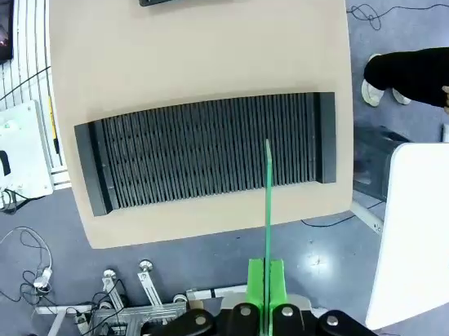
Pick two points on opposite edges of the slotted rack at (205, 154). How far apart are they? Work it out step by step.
Physical size ≈ 17.4 cm
Edge pixels: (203, 102), (216, 193)
Size in pixels = √((216 − 203)² + (193 − 102)²) = 92 px
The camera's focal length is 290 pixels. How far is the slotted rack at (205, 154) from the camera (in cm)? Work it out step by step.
Depth = focal length × physical size ÷ size in pixels = 290 × 17.4 ÷ 92 = 54.8 cm
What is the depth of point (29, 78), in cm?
51.8
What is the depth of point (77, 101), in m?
0.46
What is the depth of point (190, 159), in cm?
52.7
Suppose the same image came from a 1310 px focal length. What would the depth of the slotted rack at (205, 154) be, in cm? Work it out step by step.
Depth = focal length × physical size ÷ size in pixels = 1310 × 17.4 ÷ 92 = 247.8 cm
